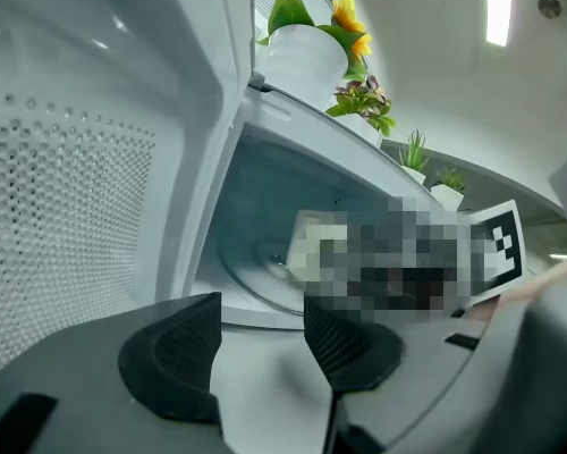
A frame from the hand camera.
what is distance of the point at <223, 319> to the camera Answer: In camera coordinates, the point at <223, 319> has a depth of 7.0 inches.
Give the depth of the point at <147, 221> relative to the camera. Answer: The distance between the lens and the point at <147, 221> is 2.4 inches.
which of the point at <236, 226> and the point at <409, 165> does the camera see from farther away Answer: Out of the point at <236, 226> and the point at <409, 165>, the one further from the camera is the point at <236, 226>.
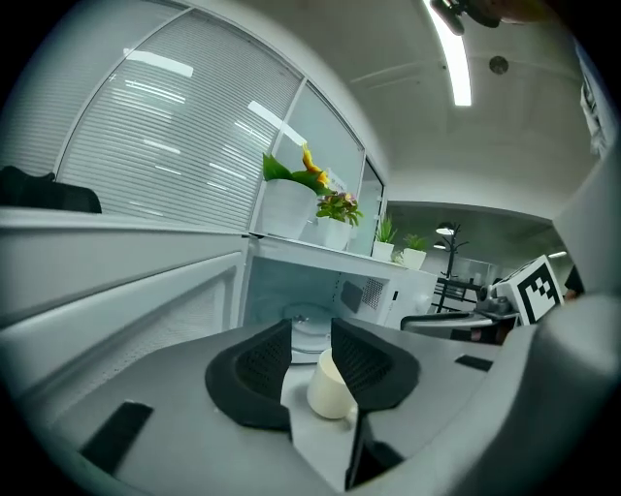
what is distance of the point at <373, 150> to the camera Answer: In camera coordinates, the point at <373, 150> has a depth of 72.4 inches.
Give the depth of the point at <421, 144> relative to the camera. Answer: The distance between the lens and the point at <421, 144> is 81.0 inches.
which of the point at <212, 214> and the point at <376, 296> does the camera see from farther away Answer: Out of the point at <212, 214> and the point at <376, 296>, the one further from the camera is the point at <212, 214>.
